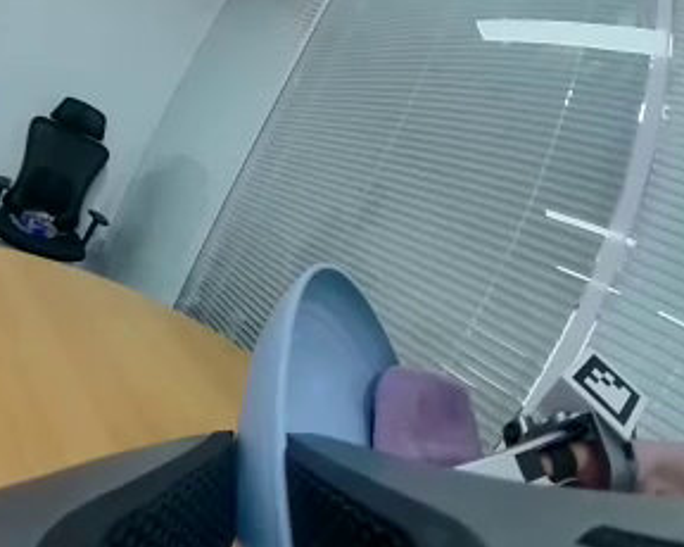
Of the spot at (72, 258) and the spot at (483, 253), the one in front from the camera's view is the spot at (483, 253).
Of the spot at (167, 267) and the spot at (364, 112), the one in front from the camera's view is the spot at (364, 112).
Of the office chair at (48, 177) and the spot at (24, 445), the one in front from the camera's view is the spot at (24, 445).
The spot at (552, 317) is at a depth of 63.2 centimetres.
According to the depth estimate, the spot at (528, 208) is 70.2 centimetres from the camera.
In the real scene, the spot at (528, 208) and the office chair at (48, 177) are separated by 226.9 centimetres, point to point.
